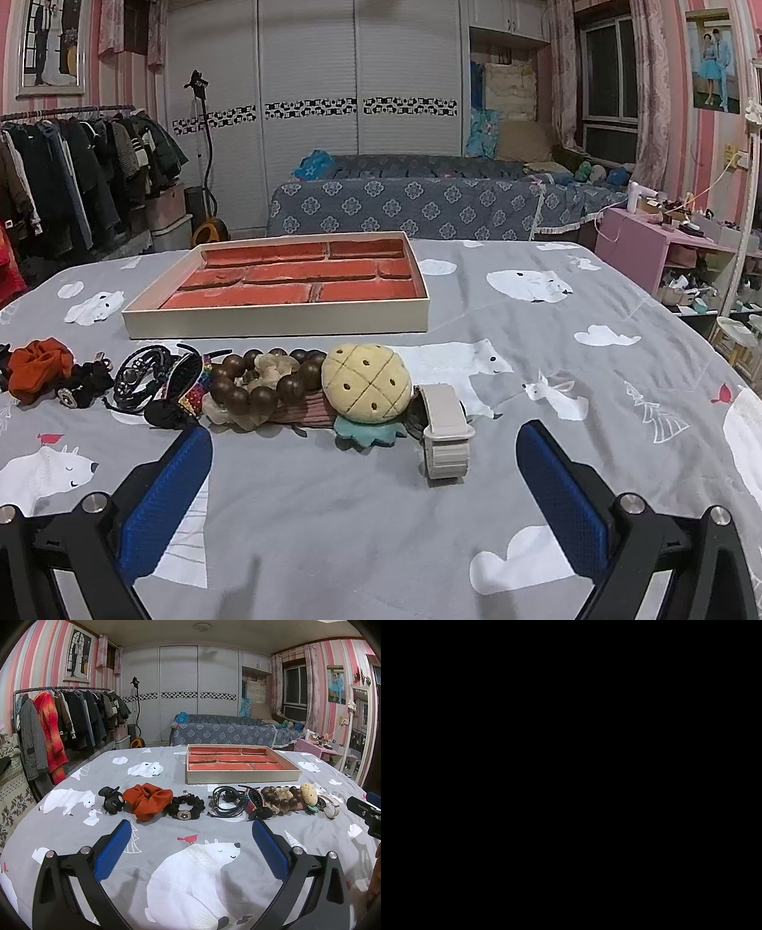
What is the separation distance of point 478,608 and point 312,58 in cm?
377.0

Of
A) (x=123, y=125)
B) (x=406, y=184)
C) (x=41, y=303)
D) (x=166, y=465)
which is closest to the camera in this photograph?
(x=166, y=465)

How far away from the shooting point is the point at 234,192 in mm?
3367

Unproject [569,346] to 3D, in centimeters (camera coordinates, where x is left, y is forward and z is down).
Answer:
(-18.0, 31.9, 3.3)

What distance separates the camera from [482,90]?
316.8cm

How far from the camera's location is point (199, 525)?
162mm

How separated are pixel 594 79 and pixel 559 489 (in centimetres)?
391.7

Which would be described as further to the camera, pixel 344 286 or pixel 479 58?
pixel 479 58

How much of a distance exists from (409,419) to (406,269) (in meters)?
0.287

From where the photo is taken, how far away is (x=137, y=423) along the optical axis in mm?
231

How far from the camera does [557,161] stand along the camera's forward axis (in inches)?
123.19

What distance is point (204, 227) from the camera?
2985mm

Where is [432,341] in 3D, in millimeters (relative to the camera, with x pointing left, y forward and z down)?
(-48, 338, 29)

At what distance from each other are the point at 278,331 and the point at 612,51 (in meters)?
3.619

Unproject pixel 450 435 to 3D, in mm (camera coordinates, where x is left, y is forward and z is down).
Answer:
(-38, 188, 66)

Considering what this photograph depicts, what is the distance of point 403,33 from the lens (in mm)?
2794

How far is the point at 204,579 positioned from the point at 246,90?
12.405 ft

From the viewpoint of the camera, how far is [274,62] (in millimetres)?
2840

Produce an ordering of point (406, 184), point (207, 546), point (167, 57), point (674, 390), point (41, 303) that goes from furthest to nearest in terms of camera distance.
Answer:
point (167, 57) → point (406, 184) → point (41, 303) → point (674, 390) → point (207, 546)

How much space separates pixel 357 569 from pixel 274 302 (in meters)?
0.322

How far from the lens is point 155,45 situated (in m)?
2.339

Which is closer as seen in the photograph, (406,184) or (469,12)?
(406,184)

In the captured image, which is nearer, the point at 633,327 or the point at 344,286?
the point at 633,327
